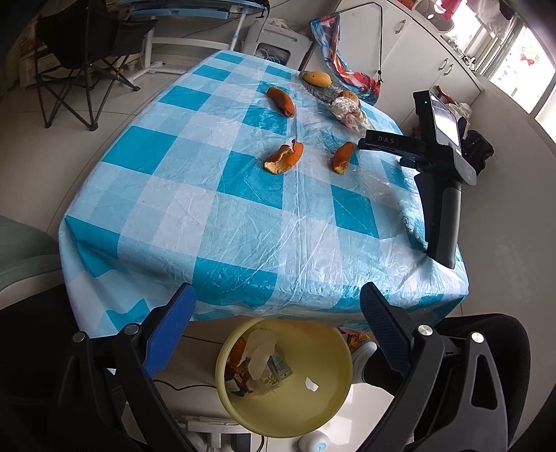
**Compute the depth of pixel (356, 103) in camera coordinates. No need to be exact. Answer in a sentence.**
Its depth is about 36 centimeters.

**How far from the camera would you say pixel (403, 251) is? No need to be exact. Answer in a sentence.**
I'd say 20 centimeters.

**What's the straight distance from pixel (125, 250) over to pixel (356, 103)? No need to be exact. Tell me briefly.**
approx 44 centimeters

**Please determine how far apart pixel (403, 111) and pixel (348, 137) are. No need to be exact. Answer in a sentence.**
It comes to 129 centimeters.

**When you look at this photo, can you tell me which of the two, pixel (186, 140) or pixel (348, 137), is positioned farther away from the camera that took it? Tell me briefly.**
pixel (348, 137)

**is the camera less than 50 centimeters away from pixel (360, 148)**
yes

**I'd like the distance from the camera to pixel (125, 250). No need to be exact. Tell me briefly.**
Estimated at 11 centimeters.

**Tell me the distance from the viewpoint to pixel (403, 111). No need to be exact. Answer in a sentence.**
That's 112 centimeters.

